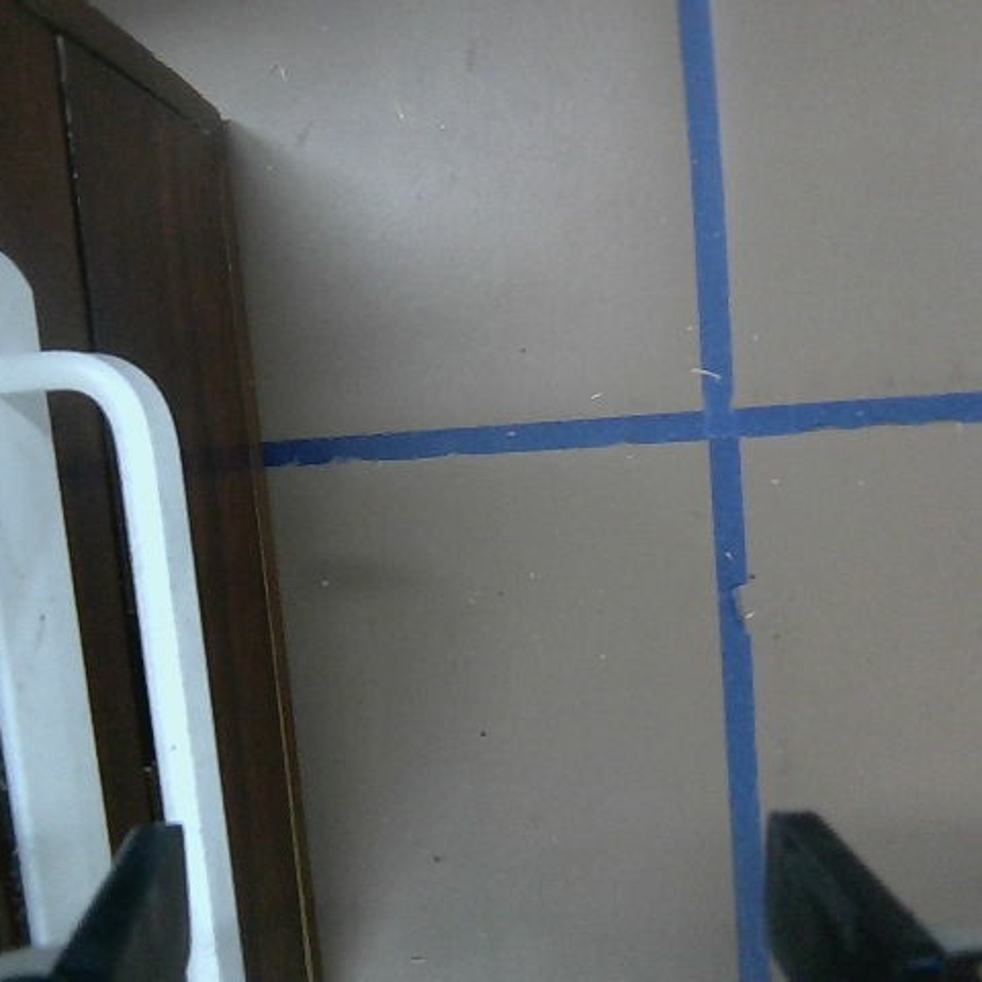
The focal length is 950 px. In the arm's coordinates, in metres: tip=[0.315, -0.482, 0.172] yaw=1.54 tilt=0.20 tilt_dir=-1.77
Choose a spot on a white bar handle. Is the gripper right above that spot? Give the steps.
White bar handle: at (1, 373)
Spot straight below the gripper: (534, 625)
Gap right in the image ≈ -0.092 m
Gap up in the image ≈ 0.081 m
Image right, in the arm's axes = (cos(yaw), sin(yaw)) = (cos(1.54), sin(1.54)) = (0.031, 1.000)
Image up, in the arm's axes = (-sin(yaw), cos(yaw)) = (-1.000, 0.031)
Move = gap right * image right + gap up * image up = -0.092 * (0.031, 1.000) + 0.081 * (-1.000, 0.031) = (-0.084, -0.089) m
Target = tip + move = (0.315, -0.482) + (-0.084, -0.089) = (0.231, -0.571) m
Distance to move = sqrt((-0.084)^2 + (-0.089)^2) = 0.122 m
Lined up (within 0.02 m)? 0.122 >= 0.02, so no
